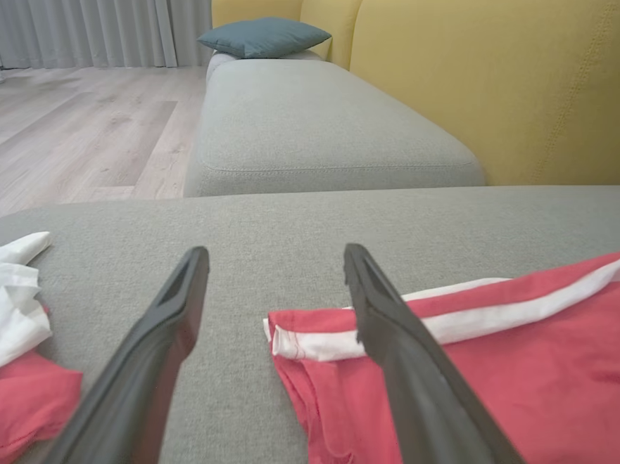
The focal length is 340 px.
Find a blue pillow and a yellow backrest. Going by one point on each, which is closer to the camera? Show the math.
Blue pillow: pixel (266, 37), depth ~ 154.0 cm
Yellow backrest: pixel (551, 53), depth ~ 54.5 cm
Depths: 54.5 < 154.0
Closer: yellow backrest
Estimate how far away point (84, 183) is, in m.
1.259
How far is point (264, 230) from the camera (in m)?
0.351
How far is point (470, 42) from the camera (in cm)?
73.4
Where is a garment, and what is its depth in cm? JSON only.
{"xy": [585, 342], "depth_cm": 19.2}
